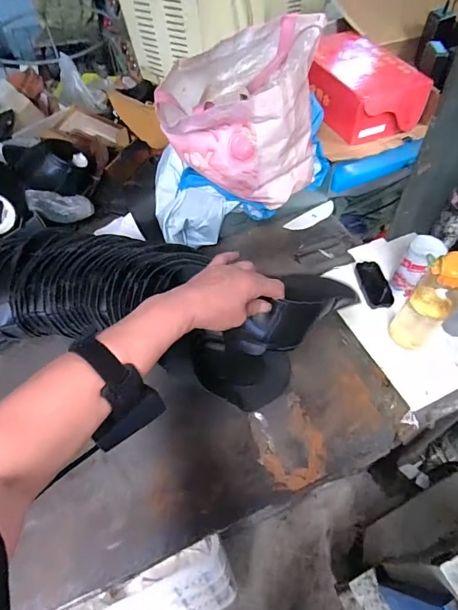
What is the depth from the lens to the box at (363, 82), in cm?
100.5
